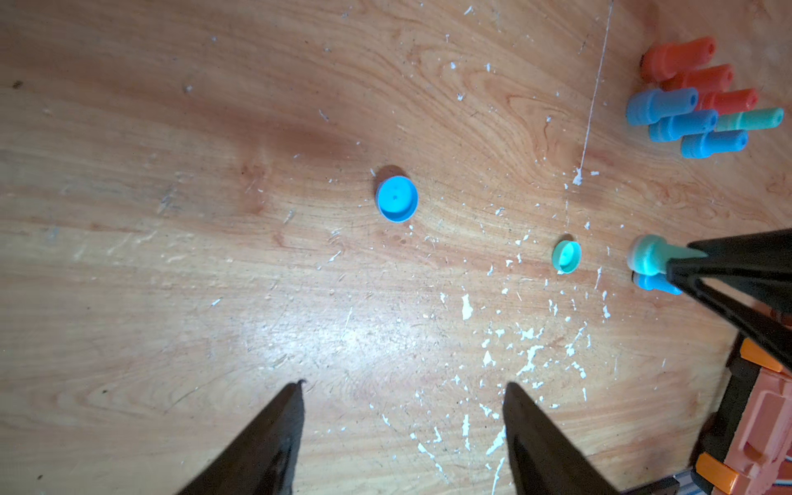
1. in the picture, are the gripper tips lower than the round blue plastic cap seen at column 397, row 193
yes
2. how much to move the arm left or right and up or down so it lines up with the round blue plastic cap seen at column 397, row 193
0.2 cm to the left, then 3.4 cm up
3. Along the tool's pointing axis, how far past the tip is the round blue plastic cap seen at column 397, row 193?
10.6 cm
